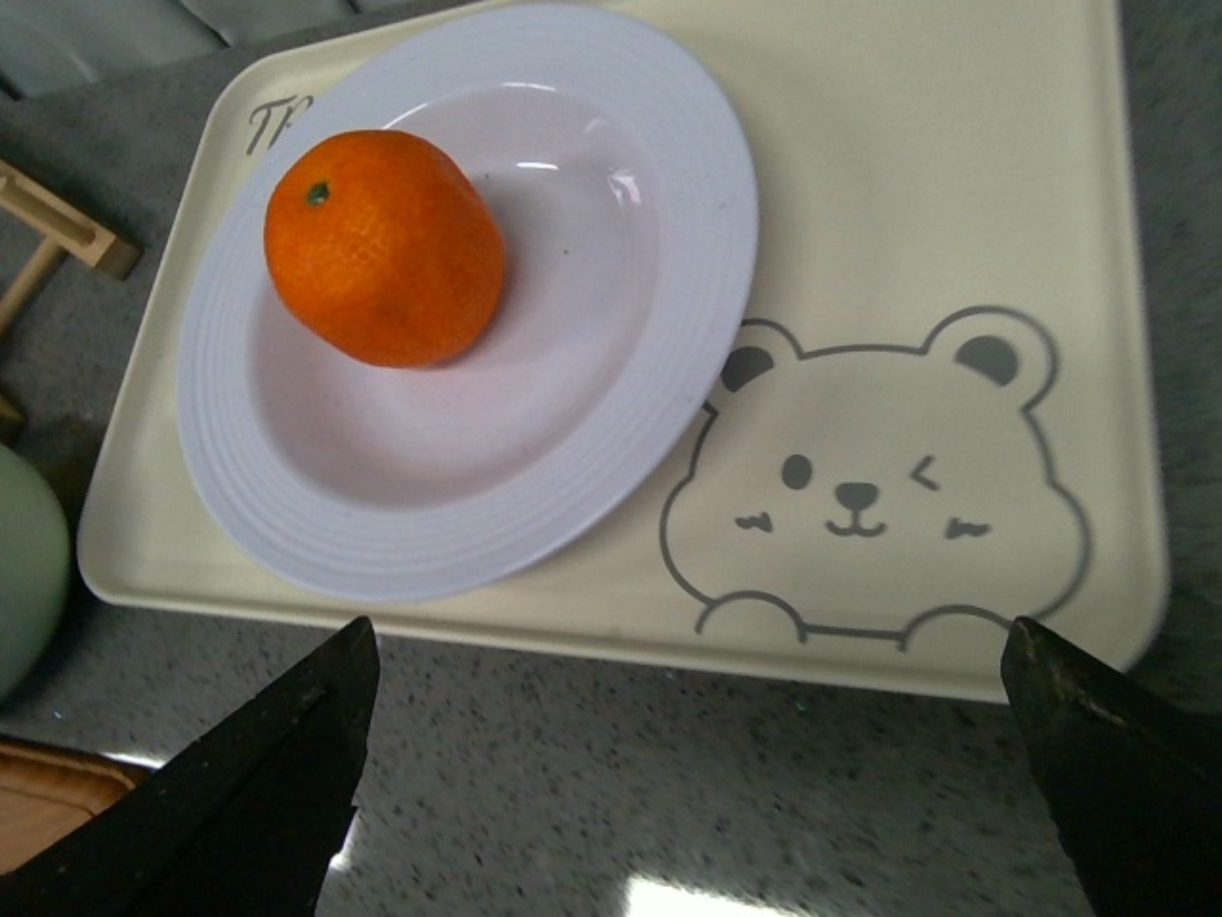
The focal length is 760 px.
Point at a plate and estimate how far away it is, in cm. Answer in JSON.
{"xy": [375, 486], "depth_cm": 25.9}
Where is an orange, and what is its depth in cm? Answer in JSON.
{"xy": [384, 247], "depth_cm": 22.2}
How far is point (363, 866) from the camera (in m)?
0.241
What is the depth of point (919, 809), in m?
0.189
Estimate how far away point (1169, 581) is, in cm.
18.4
